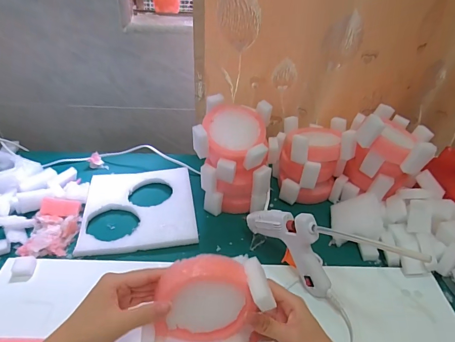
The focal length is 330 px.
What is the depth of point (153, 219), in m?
0.548
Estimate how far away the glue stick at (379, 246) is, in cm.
35.5
